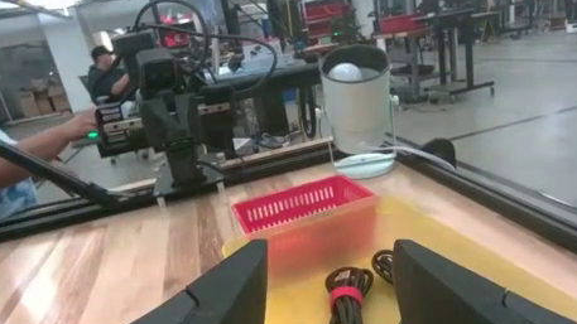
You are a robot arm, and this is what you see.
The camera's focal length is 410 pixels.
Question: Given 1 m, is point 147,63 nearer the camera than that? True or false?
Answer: true

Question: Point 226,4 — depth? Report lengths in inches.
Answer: Depth: 41.7 in.

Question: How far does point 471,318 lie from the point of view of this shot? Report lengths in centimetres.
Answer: Point 471,318 sits about 6.7 cm away.

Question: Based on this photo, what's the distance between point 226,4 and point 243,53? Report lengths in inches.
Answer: 11.0 in

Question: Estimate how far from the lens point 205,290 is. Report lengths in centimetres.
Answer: About 7.3 cm from the camera.

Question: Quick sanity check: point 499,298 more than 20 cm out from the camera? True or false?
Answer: false

